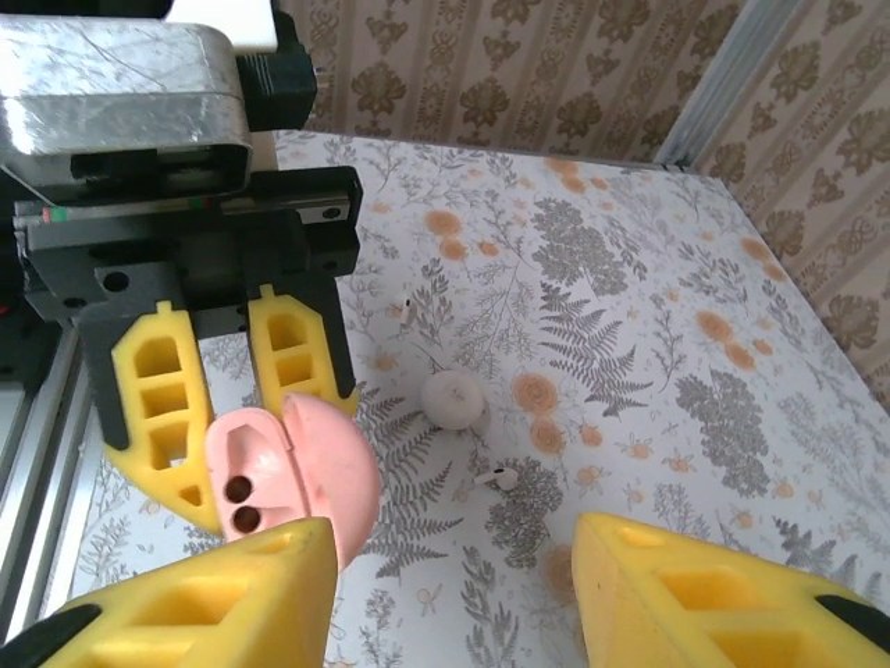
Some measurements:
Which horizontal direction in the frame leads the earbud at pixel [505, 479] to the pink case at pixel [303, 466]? left
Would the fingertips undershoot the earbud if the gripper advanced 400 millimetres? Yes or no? no
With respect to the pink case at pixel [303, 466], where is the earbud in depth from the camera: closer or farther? farther
